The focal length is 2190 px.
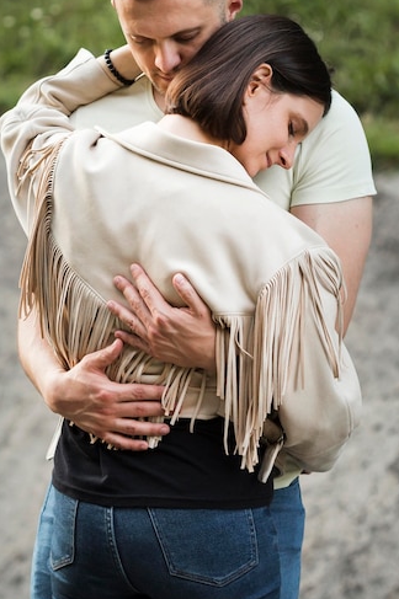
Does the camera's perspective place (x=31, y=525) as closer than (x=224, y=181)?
No

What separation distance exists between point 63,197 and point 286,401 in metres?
0.46

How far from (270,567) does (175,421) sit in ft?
0.87

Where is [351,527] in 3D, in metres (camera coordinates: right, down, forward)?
(0.51, 0.76, 7.31)

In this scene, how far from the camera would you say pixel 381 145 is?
8.68 m

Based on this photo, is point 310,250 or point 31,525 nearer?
point 310,250

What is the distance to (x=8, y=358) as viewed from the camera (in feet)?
28.9

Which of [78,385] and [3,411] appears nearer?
[78,385]

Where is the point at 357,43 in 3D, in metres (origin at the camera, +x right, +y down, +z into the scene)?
(0.67, -1.08, 9.21)

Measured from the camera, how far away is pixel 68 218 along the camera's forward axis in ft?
10.6

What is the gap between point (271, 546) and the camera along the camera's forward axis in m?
3.27

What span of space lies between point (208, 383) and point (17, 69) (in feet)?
23.3

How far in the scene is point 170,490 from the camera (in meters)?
3.18

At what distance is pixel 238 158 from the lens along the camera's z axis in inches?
128

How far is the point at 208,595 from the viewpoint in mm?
3176

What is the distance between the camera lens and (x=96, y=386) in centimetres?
326

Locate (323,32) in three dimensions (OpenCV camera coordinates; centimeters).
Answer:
(53, -114, 935)

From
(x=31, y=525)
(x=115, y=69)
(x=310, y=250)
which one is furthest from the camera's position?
(x=31, y=525)

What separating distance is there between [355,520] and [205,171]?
172 inches

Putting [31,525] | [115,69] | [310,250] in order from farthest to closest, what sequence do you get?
1. [31,525]
2. [115,69]
3. [310,250]

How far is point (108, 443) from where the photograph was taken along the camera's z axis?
3.28 metres

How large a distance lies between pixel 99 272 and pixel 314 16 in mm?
6387

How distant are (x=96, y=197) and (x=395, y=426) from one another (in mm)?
4593
